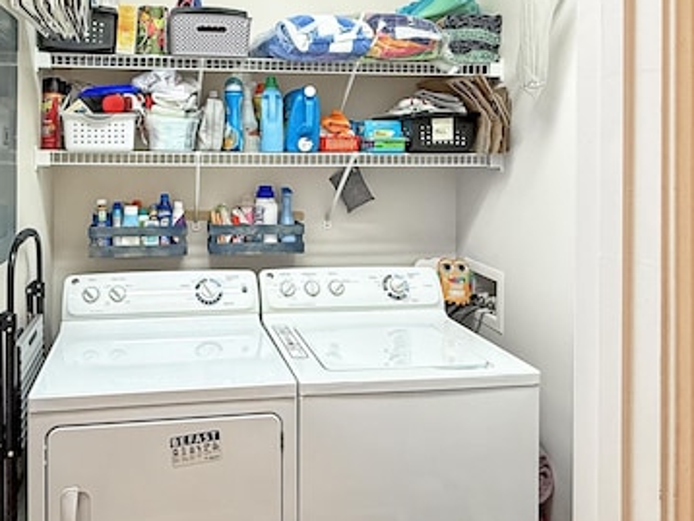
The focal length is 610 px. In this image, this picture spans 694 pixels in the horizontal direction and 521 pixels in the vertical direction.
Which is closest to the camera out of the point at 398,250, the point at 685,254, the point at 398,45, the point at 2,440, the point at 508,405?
the point at 685,254

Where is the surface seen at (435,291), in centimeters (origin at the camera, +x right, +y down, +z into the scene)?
(33, 12, 250)

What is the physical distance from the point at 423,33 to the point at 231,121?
0.76 meters

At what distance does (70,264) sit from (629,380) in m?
2.15

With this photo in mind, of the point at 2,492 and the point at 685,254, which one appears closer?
the point at 685,254

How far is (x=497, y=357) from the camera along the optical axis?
2.03m

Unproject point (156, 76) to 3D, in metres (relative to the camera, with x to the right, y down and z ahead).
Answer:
(-0.70, -0.68, 2.12)

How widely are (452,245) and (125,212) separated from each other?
1.44 m

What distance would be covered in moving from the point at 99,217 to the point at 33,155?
0.35 meters

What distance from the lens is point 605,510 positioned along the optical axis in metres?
0.72

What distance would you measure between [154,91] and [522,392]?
155 cm

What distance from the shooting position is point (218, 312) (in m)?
2.23

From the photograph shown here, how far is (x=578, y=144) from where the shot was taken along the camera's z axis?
2.53 ft

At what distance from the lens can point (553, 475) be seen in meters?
2.25

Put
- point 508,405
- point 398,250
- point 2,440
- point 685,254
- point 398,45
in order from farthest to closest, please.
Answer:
point 398,250
point 398,45
point 508,405
point 2,440
point 685,254

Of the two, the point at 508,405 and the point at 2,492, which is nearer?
the point at 2,492

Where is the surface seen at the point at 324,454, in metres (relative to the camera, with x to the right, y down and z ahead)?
(-0.07, 0.53, 1.72)

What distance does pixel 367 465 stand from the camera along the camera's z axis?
1754mm

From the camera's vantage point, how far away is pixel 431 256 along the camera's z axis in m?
2.82

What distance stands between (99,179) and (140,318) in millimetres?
635

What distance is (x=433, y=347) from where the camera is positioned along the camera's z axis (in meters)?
2.11

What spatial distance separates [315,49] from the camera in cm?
210

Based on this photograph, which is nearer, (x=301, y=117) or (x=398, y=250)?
(x=301, y=117)
